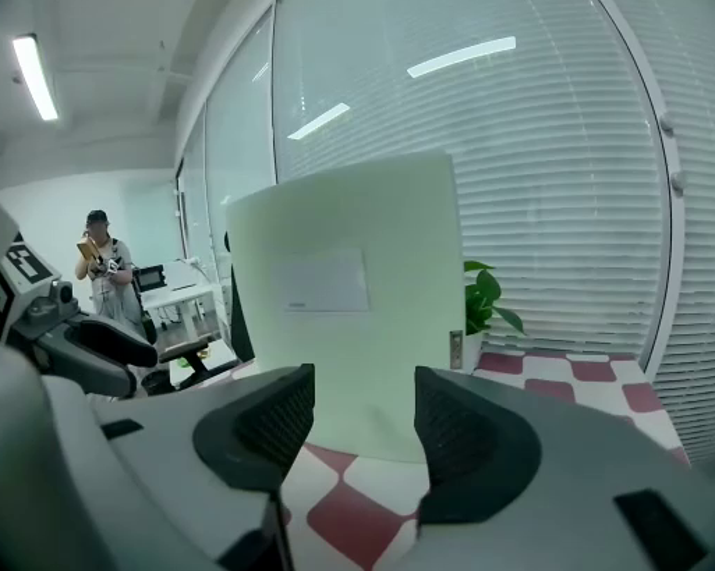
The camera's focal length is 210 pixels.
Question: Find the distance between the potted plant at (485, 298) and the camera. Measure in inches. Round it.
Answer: 13 in.

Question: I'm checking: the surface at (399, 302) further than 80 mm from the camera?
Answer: Yes.

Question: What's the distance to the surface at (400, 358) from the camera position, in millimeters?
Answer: 187 mm.

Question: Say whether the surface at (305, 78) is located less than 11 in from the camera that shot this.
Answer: No.

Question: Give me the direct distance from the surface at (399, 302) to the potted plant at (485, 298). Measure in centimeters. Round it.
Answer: 24 cm.

